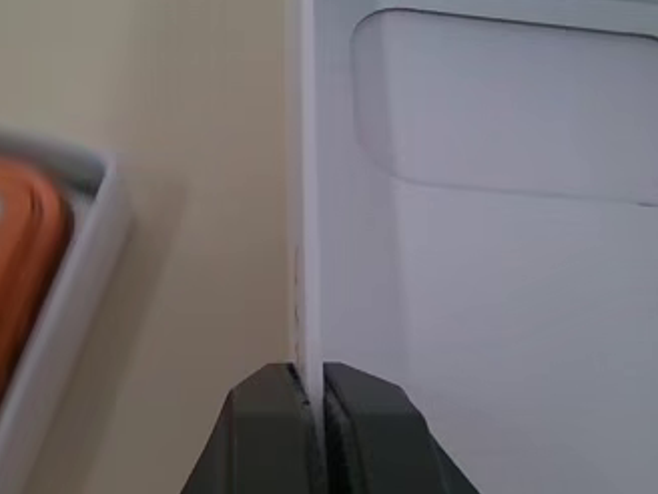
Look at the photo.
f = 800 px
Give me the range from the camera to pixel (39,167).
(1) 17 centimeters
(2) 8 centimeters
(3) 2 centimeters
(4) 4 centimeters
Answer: (1)
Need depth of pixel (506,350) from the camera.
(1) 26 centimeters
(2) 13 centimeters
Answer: (2)
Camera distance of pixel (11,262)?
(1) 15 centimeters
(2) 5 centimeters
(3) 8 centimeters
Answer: (1)
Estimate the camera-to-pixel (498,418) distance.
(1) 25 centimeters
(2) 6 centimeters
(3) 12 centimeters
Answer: (3)
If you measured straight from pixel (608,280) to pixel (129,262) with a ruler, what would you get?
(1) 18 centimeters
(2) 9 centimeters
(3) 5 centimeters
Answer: (2)
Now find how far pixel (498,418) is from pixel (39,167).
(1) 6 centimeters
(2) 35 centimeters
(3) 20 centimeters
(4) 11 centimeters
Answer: (4)
